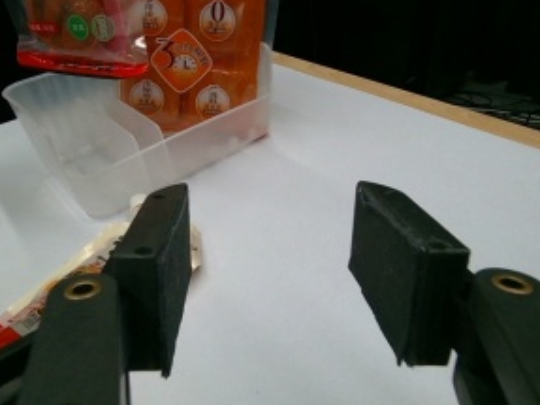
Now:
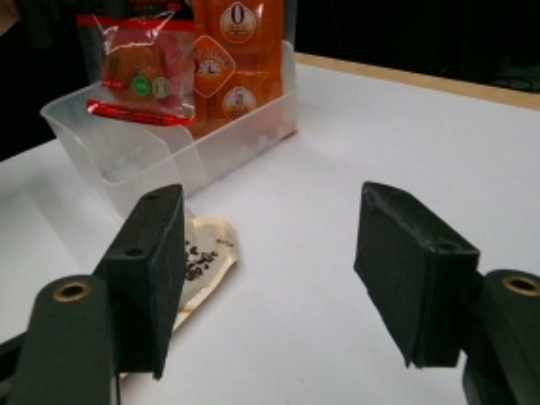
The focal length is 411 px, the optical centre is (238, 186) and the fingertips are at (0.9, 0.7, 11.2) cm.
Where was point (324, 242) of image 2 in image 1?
[291, 249]
